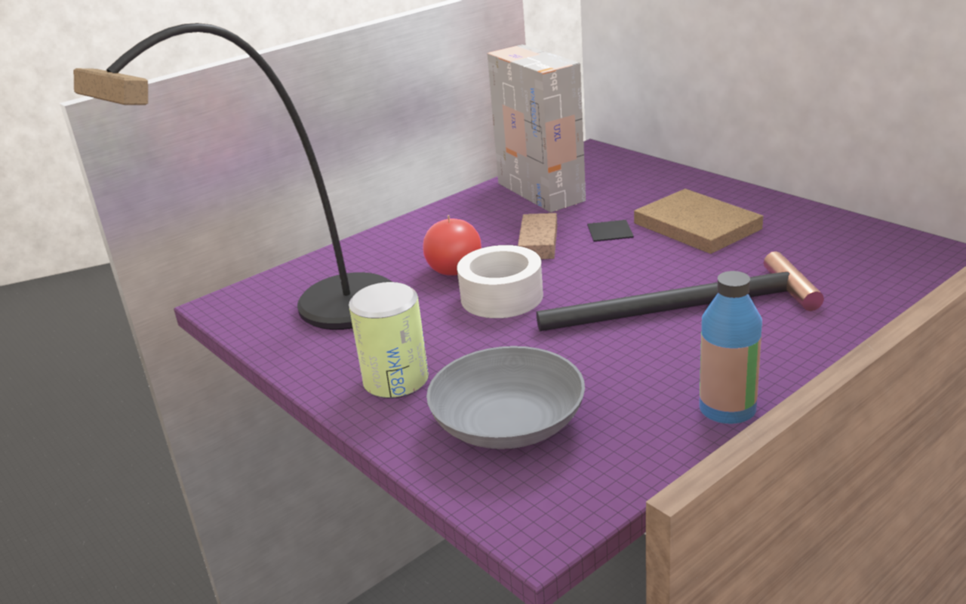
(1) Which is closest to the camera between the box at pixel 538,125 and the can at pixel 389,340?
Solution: Going with the can.
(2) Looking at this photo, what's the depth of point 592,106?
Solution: Somewhere near 167 centimeters.
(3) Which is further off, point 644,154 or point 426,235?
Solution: Point 644,154 is deeper.
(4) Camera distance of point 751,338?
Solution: Depth: 90 centimeters.
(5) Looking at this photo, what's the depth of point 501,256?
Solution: The camera is 123 centimeters from point 501,256.
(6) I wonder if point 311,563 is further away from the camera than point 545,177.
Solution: yes
